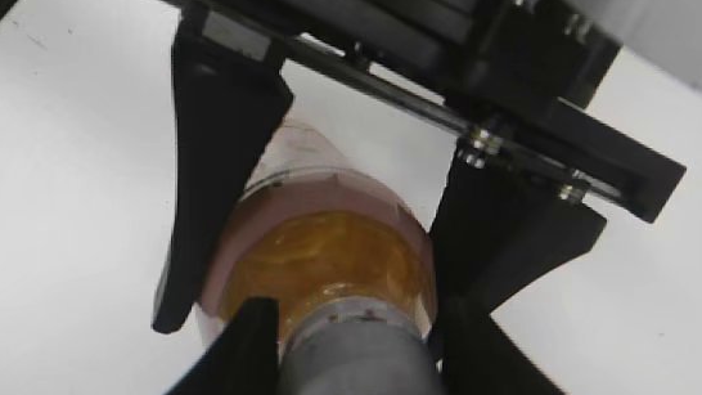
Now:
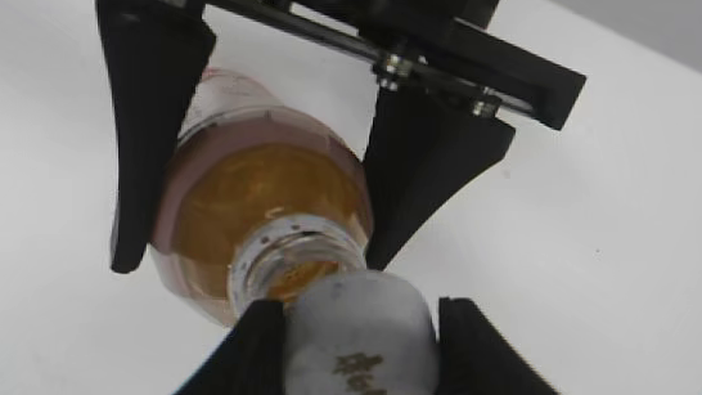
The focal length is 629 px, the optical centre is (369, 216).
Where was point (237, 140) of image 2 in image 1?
[300, 204]
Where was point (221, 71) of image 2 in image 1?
[289, 121]
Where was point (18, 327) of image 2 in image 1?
[51, 362]
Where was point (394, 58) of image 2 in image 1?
[483, 133]
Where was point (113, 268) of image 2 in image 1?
[154, 327]
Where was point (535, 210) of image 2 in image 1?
[597, 294]
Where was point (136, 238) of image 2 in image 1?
[182, 299]
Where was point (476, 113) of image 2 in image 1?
[563, 198]
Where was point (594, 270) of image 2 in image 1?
[656, 365]
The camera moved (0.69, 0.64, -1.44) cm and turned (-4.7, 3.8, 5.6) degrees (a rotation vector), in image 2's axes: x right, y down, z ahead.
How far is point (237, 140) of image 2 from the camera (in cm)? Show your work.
Same point in image 1: (300, 204)
Lens distortion: small
Corrected for the turn = (300, 204) rotated by (4.7, -3.8, -5.6) degrees = (254, 161)
Parallax in y = 161 − 140 = 21 px
Pixels from centre = 161 − 216 = -55 px
Depth = (focal length × move down − pixels from centre × move ahead) / parallax = (629 × 0.64 − (-55) × (-1.44)) / 21 = (402.56 − 79.2) / 21 = 323.36 / 21 = 15.4 cm
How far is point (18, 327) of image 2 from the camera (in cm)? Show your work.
Same point in image 1: (51, 362)
Lens distortion: small
Corrected for the turn = (51, 362) rotated by (4.7, -3.8, -5.6) degrees = (17, 345)
Parallax in y = 345 − 327 = 18 px
Pixels from centre = 345 − 216 = 129 px
Depth = (focal length × move down − pixels from centre × move ahead) / parallax = (629 × 0.64 − 129 × (-1.44)) / 18 = (402.56 − (-185.76)) / 18 = 588.32 / 18 = 32.7 cm
